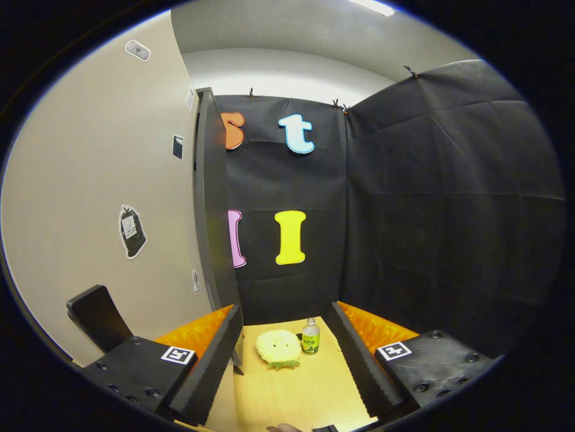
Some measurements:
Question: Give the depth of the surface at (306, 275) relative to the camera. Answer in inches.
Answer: About 41.1 in from the camera.

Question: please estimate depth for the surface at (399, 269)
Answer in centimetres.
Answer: Estimated at 73.4 cm.

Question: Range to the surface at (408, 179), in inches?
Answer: Estimated at 27.8 in.

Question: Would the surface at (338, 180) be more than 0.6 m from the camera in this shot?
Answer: yes

